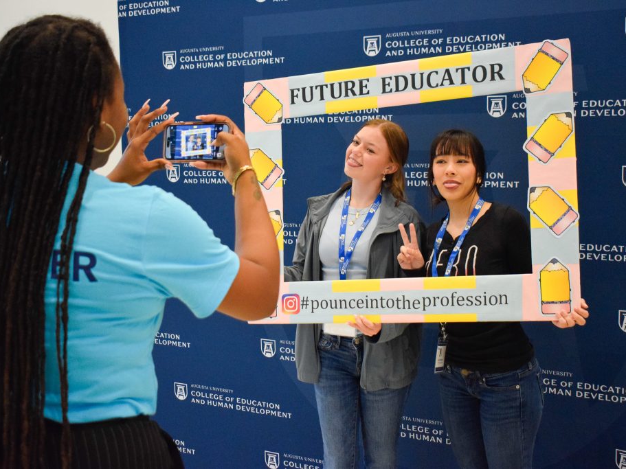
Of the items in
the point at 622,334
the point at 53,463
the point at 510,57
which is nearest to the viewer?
the point at 53,463

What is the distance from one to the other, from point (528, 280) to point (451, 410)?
62 centimetres

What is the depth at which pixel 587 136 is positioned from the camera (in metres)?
2.89

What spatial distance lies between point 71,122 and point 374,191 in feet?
5.75

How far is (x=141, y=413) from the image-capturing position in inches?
45.6

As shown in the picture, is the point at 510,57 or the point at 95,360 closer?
the point at 95,360

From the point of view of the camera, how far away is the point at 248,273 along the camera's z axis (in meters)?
1.22

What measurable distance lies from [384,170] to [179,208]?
170 centimetres

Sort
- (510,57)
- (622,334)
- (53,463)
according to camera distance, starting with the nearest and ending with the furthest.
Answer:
(53,463), (510,57), (622,334)

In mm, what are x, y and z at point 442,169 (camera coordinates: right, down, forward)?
(524, -265, 2503)

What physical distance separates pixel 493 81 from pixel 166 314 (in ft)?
8.28

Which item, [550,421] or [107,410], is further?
[550,421]

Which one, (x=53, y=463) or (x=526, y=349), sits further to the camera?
(x=526, y=349)

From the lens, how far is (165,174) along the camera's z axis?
3.94m

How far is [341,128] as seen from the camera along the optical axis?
3352 mm

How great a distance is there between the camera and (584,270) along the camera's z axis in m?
2.95

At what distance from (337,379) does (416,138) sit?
4.26ft

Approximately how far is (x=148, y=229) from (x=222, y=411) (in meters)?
2.99

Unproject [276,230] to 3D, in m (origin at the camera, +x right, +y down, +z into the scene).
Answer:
(-0.16, -0.02, 2.72)

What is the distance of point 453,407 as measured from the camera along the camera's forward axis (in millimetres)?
2502

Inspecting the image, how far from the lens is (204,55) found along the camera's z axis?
146 inches

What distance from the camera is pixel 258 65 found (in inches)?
141

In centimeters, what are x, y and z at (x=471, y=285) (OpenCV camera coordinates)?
(61, 20, 238)
